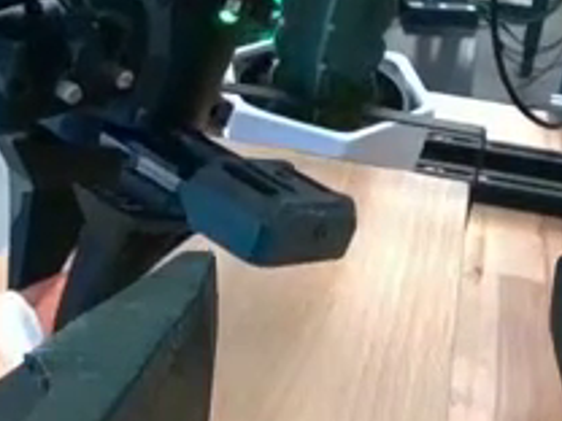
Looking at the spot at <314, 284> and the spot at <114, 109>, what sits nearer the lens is the spot at <114, 109>.
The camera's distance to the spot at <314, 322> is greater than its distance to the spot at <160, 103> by 0.07 m.
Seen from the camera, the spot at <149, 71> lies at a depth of 0.28 m.
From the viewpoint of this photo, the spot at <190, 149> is 0.30 m away.
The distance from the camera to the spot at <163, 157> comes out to 0.29 m.
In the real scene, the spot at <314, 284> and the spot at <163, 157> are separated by 0.11 m, point to point.
